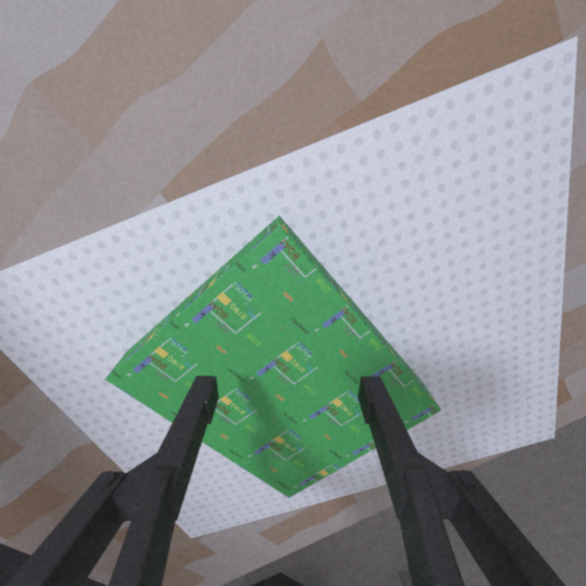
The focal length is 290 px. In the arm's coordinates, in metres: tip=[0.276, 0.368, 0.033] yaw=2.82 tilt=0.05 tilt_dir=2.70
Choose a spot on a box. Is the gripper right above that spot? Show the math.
Box: pixel (274, 364)
Going straight down, the gripper lands at: (286, 345)
Offset right in the picture ≈ -0.007 m
Offset up in the picture ≈ -0.013 m
Picture right, in the arm's axes = (cos(yaw), sin(yaw)) = (cos(2.82), sin(2.82)) = (-0.949, 0.316)
Picture up, in the arm's axes = (-sin(yaw), cos(yaw)) = (-0.316, -0.949)
Move = offset right × picture right + offset up × picture up = -0.007 × (-0.949, 0.316) + (-0.013) × (-0.316, -0.949) = (0.011, 0.010) m
New position = tip + move = (0.276, 0.368) + (0.011, 0.010) = (0.287, 0.378) m
Length of the move = √(0.011² + 0.010²) = 0.015 m
Lined up (within 0.02 m)? 0.015 < 0.02, so yes
